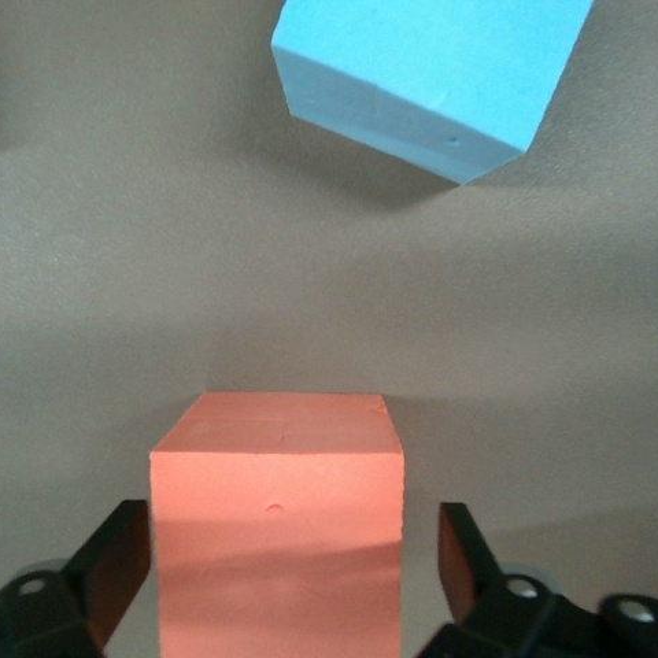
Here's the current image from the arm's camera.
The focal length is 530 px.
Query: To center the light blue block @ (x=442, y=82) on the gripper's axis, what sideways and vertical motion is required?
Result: right: 35 mm and up: 121 mm
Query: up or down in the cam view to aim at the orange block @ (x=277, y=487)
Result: up
